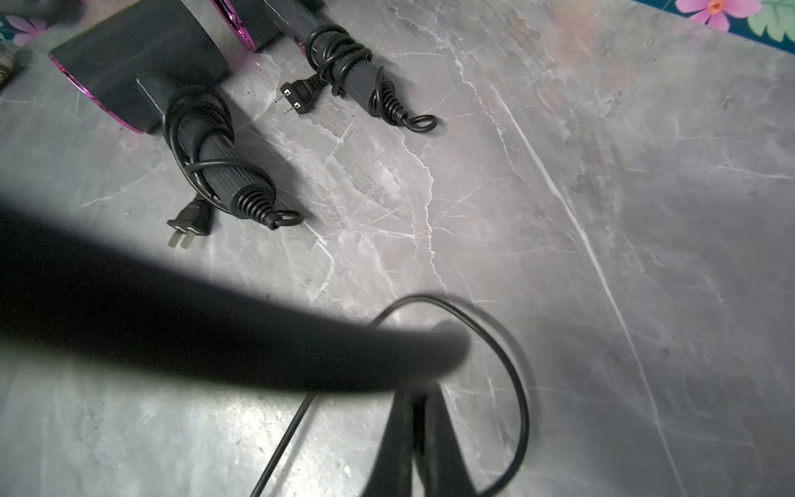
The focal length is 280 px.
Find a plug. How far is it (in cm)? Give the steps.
Position in the image: (191, 223)
Edges: (179, 213), (199, 235)
Apparent size = √((199 - 179)² + (235 - 213)²) = 30 px
True size ≈ 2.5 cm
Depth = focal length × true size / apparent size = 280 × 2.5 / 30 = 23.3 cm
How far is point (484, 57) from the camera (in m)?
0.29
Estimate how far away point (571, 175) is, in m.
0.23
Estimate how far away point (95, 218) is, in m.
0.27
